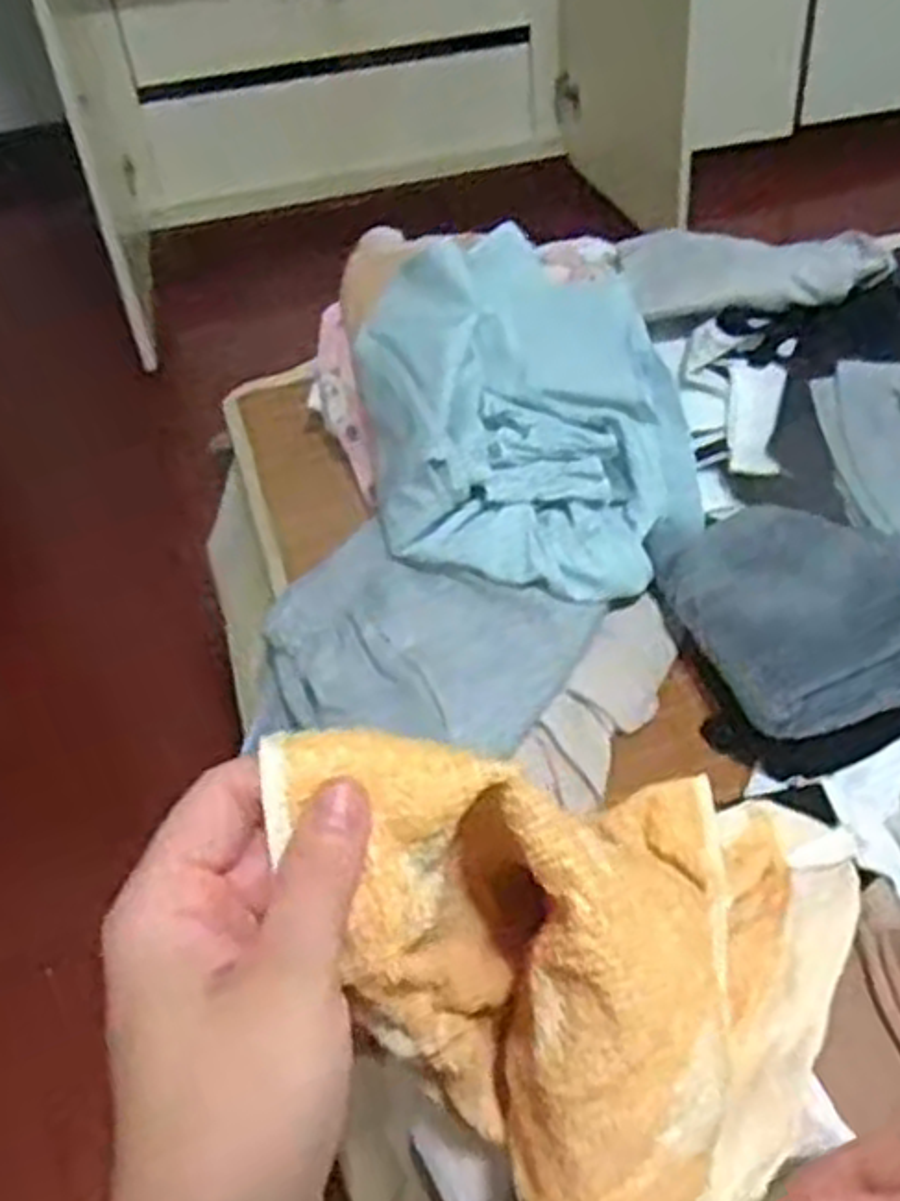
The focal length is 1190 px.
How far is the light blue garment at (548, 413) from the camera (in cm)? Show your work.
Edge pixels: (507, 222), (507, 586)
True span ≈ 26.1 cm
Apparent span = 586 − 222 = 364 px
Depth = focal length × true span ÷ apparent span = 1190 × 26.1 ÷ 364 = 85.3 cm
